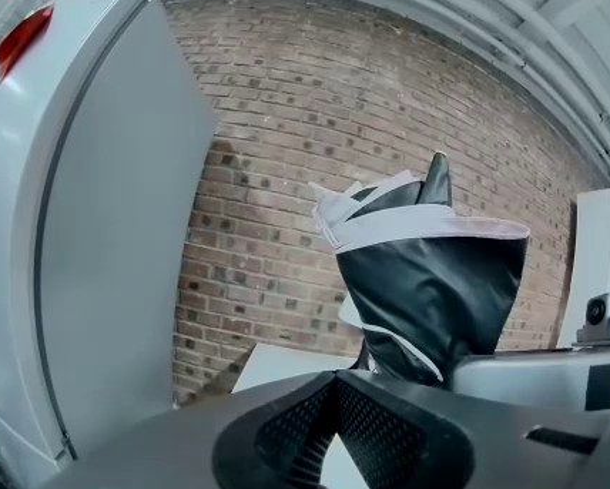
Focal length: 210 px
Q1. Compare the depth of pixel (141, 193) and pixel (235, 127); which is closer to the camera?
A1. For pixel (141, 193) versus pixel (235, 127), closer to the camera is pixel (141, 193).

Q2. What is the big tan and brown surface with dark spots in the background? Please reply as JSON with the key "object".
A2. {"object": "brick wall"}

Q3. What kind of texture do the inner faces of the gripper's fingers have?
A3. They have a fine grid of small bumps or dots.

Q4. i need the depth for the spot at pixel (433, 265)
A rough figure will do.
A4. The depth of the spot at pixel (433, 265) is 9 cm.

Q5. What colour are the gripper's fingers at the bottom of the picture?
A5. The gripper's fingers are black.

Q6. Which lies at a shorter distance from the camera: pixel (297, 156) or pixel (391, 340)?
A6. The nearer to the camera, of pixel (297, 156) and pixel (391, 340), is pixel (391, 340).

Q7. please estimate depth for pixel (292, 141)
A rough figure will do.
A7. The distance between the lens and pixel (292, 141) is 77 cm.

